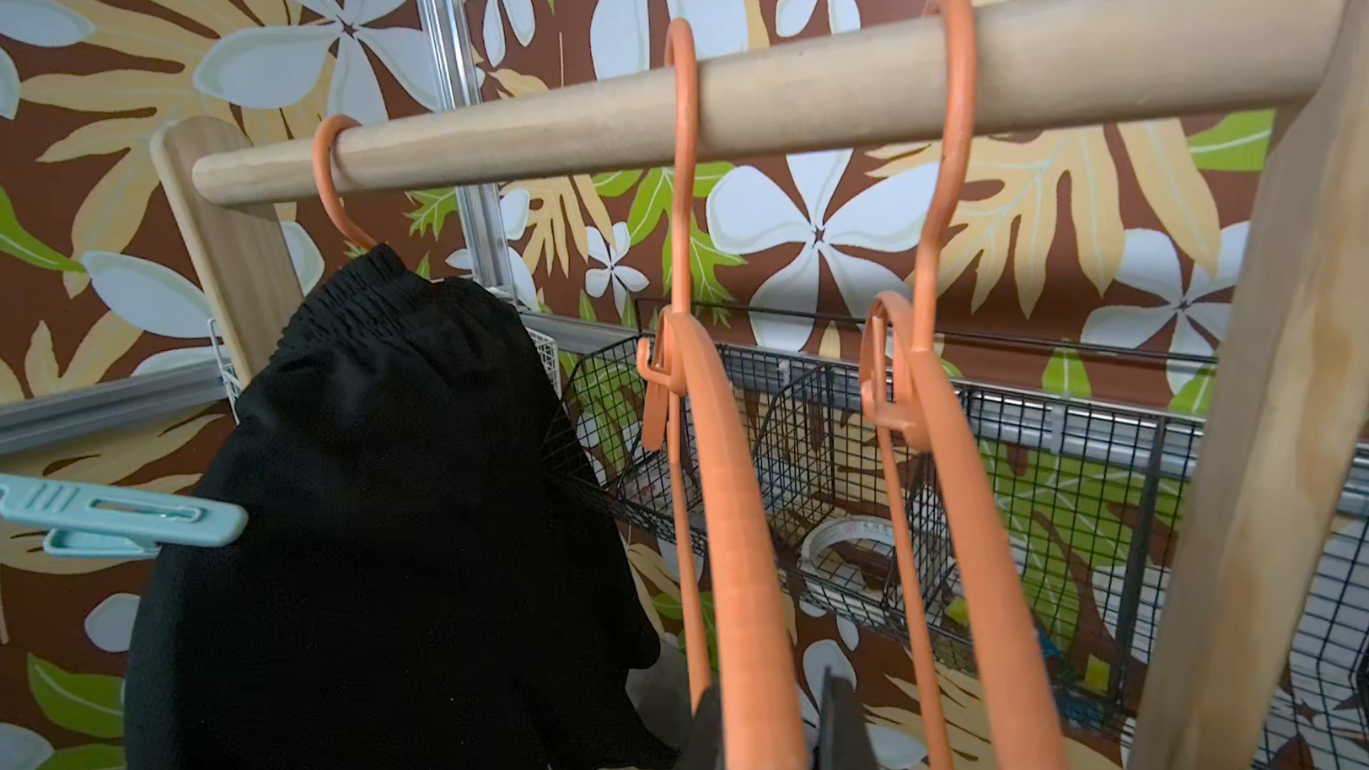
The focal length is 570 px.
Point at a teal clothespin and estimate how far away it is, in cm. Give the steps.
Position in the image: (97, 519)
Edges: (86, 557), (96, 484)
Apparent span = sqrt((96 - 86)^2 + (557 - 484)^2) = 74 px
Physical span ≈ 2.4 cm
Depth = focal length * physical span / apparent span = 570 * 2.4 / 74 = 18.5 cm
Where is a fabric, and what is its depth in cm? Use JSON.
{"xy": [389, 657], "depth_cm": 25.2}
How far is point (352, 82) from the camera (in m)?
0.593
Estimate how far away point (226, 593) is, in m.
0.188
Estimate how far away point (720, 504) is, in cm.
9.0
